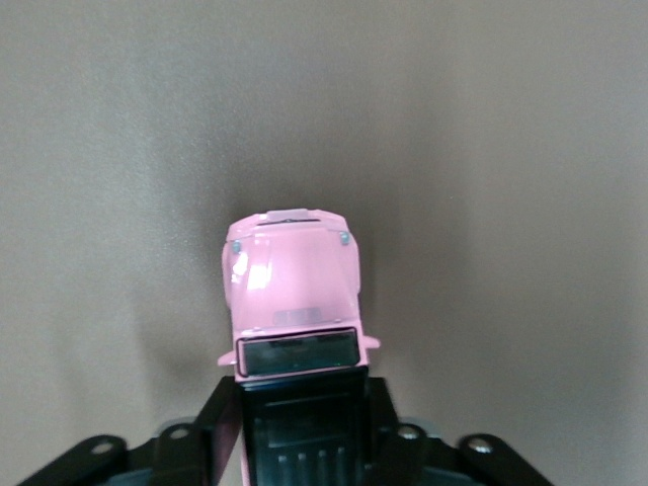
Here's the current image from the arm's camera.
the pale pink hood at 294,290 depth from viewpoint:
0.14 metres.
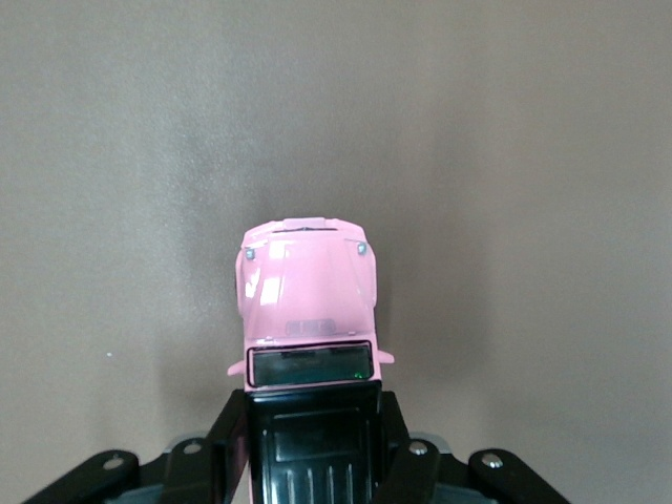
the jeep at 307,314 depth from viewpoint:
0.14 metres.
